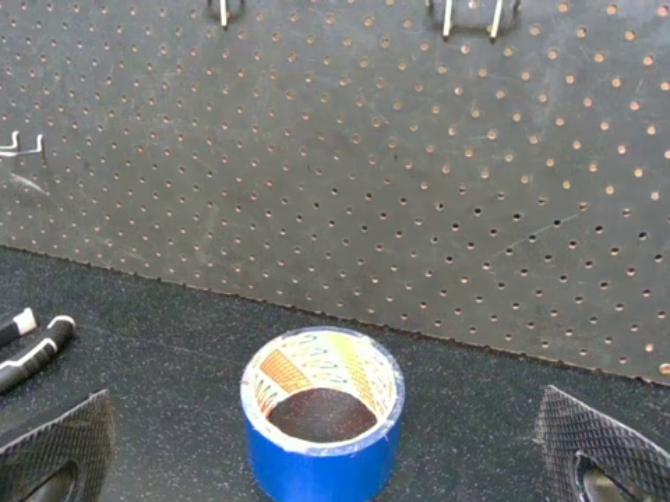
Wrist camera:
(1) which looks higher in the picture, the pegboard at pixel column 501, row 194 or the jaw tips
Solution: The pegboard at pixel column 501, row 194.
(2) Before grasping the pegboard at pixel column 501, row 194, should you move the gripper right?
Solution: Yes.
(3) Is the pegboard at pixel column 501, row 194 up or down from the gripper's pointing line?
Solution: Down.
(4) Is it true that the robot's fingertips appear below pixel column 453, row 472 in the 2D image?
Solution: No.
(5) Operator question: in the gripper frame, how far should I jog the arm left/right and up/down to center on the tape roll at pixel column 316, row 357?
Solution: Left by 9 millimeters / down by 108 millimeters.
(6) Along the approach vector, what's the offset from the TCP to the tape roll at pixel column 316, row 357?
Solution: About 137 millimeters.
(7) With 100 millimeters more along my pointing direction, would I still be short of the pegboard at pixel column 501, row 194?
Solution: Yes.
